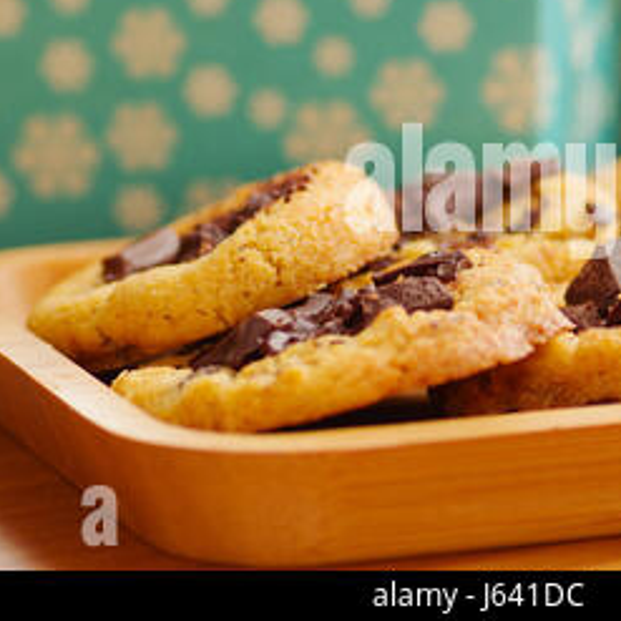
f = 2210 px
Tip to tip, the golden brown cookie at column 355, row 345 measures about 7.6 cm.
The distance from the camera to the golden brown cookie at column 355, row 345 comes out to 38.1 cm.
